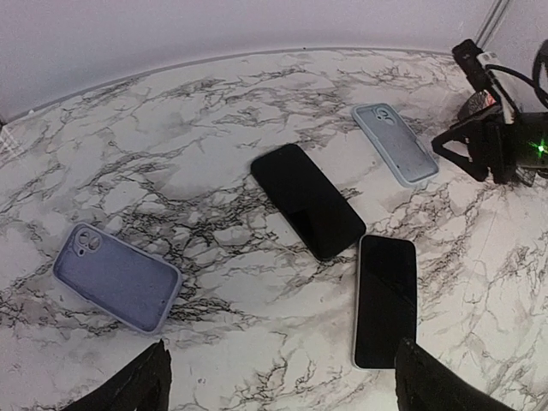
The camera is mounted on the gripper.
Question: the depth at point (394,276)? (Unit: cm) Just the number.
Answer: 29.1

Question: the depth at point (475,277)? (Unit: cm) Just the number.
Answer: 30.9

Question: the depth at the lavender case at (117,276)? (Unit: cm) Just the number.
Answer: 26.7

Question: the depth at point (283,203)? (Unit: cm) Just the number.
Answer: 32.3

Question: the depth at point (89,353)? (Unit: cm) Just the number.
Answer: 22.7

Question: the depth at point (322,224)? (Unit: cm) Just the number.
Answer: 31.5

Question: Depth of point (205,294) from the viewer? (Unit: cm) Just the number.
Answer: 27.4

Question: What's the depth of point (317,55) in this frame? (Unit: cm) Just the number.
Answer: 49.4

